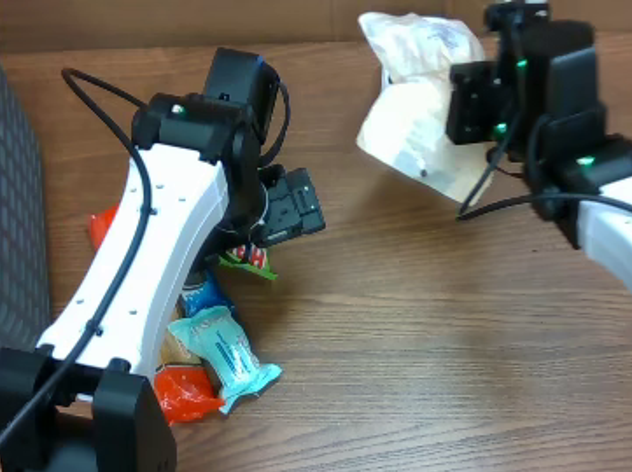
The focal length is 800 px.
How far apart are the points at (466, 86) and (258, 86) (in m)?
0.194
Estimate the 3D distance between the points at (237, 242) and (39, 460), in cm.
31.8
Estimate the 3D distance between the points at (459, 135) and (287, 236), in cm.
18.8
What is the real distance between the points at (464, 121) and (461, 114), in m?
0.009
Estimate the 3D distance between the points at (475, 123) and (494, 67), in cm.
5.5
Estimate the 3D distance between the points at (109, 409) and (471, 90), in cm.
45.6
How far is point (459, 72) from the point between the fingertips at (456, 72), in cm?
2.2
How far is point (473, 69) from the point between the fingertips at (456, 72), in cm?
8.0
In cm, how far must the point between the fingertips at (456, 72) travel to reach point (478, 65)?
8.2
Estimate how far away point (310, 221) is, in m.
0.764
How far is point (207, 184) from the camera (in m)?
0.548
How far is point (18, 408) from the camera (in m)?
0.462
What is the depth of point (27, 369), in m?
0.460
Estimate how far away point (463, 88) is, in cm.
72.6
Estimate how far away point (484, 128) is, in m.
0.750
